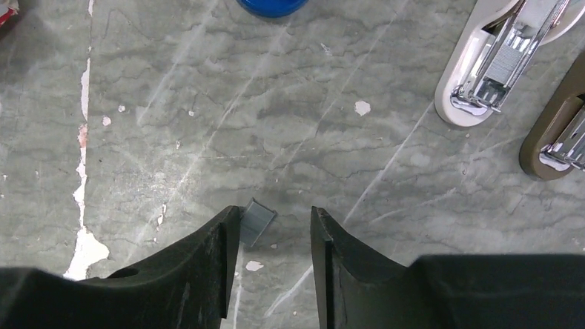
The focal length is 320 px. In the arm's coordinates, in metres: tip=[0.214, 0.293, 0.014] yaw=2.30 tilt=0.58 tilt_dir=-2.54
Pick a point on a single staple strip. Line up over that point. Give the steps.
Single staple strip: at (259, 221)
Spot straight below the gripper: (274, 209)
Gap right in the image ≈ -0.007 m
Gap up in the image ≈ -0.005 m
Image right, in the arm's axes = (cos(yaw), sin(yaw)) = (cos(2.30), sin(2.30)) = (-0.666, 0.746)
Image up, in the arm's axes = (-sin(yaw), cos(yaw)) = (-0.746, -0.666)
Move = gap right × image right + gap up × image up = -0.007 × (-0.666, 0.746) + (-0.005) × (-0.746, -0.666) = (0.008, -0.002) m
New position = tip + move = (0.214, 0.293) + (0.008, -0.002) = (0.222, 0.291) m
Length of the move = √(0.008² + (-0.002)²) = 0.008 m
Lined up to begin with (within 0.02 m)? 0.008 < 0.02, so yes
